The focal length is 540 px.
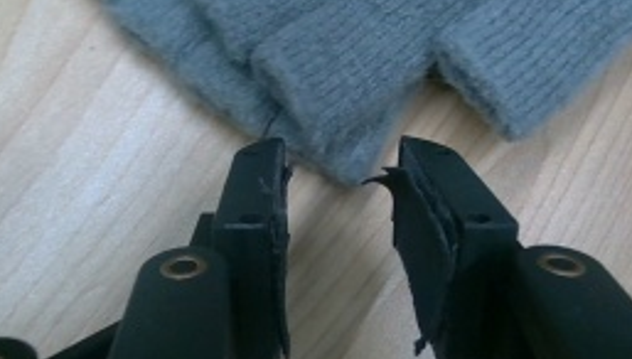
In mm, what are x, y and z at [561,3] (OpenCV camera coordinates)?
(53, -38, 115)

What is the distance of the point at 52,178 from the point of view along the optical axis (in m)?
0.117

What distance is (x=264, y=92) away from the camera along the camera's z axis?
107 millimetres

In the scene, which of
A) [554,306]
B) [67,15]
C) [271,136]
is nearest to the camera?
[554,306]

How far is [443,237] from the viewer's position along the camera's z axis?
81mm

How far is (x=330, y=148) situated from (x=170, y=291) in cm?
4.5

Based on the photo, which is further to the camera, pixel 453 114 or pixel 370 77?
pixel 453 114

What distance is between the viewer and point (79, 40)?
128mm

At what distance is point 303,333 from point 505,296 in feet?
0.158

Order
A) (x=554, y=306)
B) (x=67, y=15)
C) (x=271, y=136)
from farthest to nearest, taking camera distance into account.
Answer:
(x=67, y=15)
(x=271, y=136)
(x=554, y=306)

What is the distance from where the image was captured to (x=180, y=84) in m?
0.127

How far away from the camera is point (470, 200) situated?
0.082 metres

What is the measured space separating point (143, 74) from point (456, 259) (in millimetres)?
87

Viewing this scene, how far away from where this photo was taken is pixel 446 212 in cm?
8.1

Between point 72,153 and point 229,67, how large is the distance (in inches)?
1.60

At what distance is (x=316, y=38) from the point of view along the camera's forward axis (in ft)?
0.354

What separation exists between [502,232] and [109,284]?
0.080 m

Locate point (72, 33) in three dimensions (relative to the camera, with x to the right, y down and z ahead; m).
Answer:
(-0.059, -0.035, 0.129)

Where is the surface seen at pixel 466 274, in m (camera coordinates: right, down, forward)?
(0.022, 0.014, 0.077)

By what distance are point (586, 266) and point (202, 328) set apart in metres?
0.052

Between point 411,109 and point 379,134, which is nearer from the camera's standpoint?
point 379,134

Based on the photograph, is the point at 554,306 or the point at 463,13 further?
the point at 463,13

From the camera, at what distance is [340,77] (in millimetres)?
105
